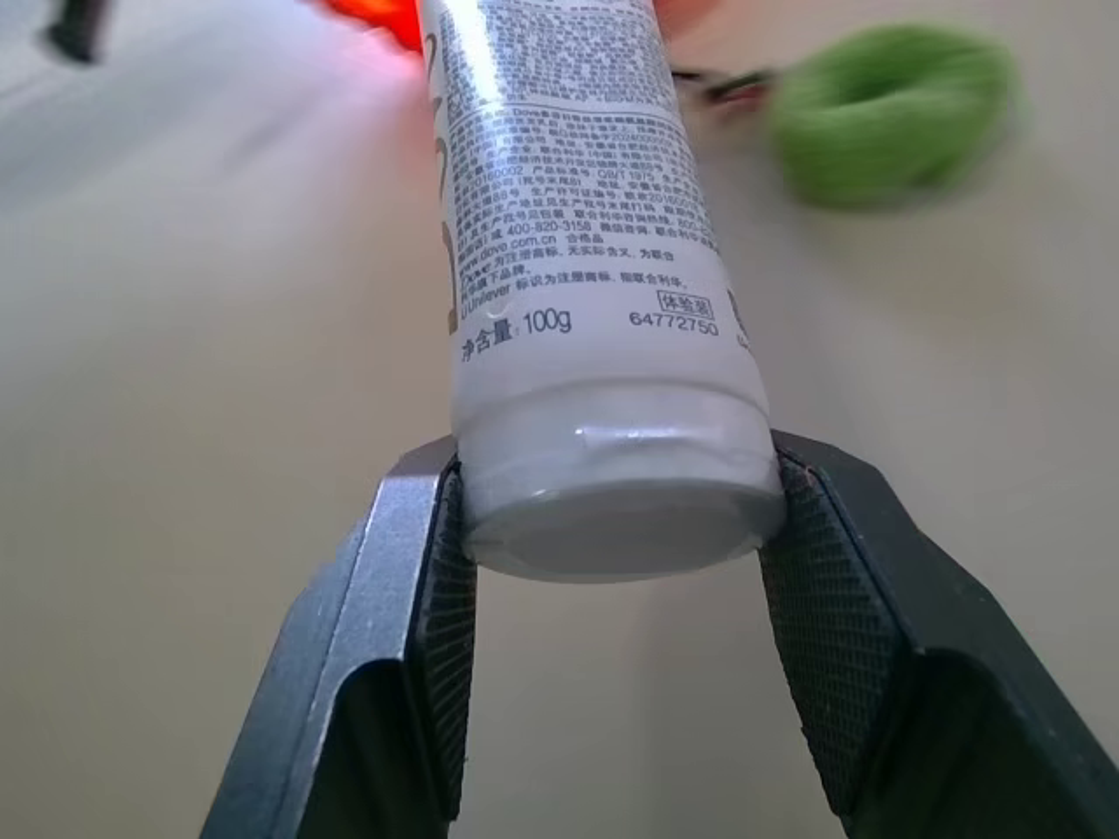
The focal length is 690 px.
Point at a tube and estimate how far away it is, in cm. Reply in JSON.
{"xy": [586, 263], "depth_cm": 8.7}
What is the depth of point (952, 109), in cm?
17.4
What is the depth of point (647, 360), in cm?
8.1
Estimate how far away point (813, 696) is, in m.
0.07
